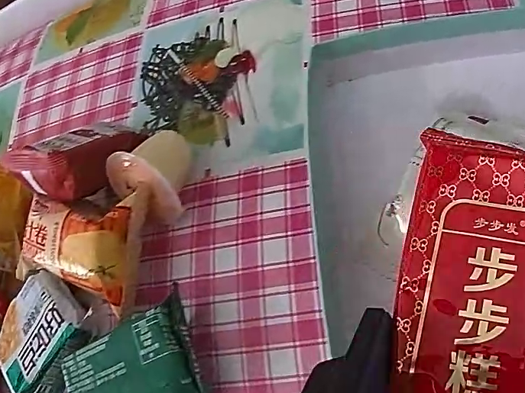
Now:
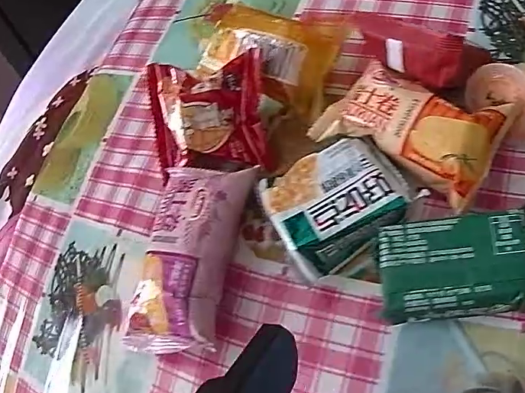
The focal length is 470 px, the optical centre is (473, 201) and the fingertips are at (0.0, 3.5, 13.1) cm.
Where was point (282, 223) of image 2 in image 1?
[6, 374]
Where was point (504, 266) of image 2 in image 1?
[152, 374]
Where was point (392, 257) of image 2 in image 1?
[73, 387]
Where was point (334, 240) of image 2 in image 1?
[40, 380]
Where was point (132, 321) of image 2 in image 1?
out of view
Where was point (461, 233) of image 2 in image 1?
[114, 349]
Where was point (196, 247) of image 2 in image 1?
out of view
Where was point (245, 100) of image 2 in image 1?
out of view
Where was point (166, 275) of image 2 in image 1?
out of view
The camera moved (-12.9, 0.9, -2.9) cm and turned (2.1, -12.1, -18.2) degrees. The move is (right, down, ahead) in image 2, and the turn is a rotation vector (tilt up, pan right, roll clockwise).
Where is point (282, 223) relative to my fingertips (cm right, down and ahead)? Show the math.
Same point in image 1: (6, 374)
Lens distortion: too large to triangulate
Depth by eye ≈ 20.7 cm
Right of the camera ≈ -8.9 cm
Down from the camera ≈ 1.1 cm
Offset = (right, down, depth) - fingertips = (-8.9, 1.1, 20.7) - (0.0, 3.5, 13.1) = (-8.9, -2.4, 7.6) cm
Is that point where the fingertips would close? no
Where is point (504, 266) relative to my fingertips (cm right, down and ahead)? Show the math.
Same point in image 1: (152, 374)
Lens distortion: too large to triangulate
Depth by eye ≈ 20.3 cm
Right of the camera = (x - centre x) × depth / focal length = (504 - 473) × 20.3 / 470 = 1.3 cm
Down from the camera = (y - centre y) × depth / focal length = (266 - 201) × 20.3 / 470 = 2.8 cm
Offset = (right, down, depth) - fingertips = (1.3, 2.8, 20.3) - (0.0, 3.5, 13.1) = (1.3, -0.7, 7.2) cm
Is that point where the fingertips would close? no
